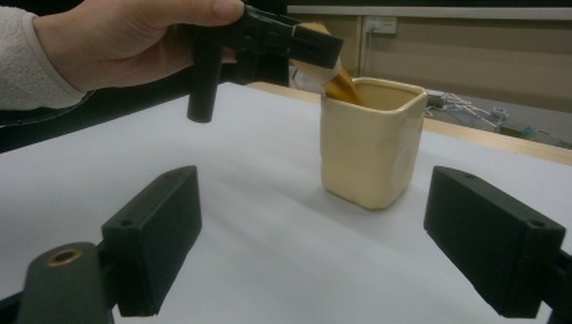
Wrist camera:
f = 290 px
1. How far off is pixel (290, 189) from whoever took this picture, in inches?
13.4 inches.
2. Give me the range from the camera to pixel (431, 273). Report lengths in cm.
23.2 centimeters.
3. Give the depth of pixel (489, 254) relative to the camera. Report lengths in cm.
7.7 centimeters.
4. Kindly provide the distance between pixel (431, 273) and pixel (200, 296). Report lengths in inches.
7.2 inches.
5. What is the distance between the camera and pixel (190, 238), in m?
0.091 meters.
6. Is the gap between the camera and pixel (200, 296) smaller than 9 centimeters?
No.
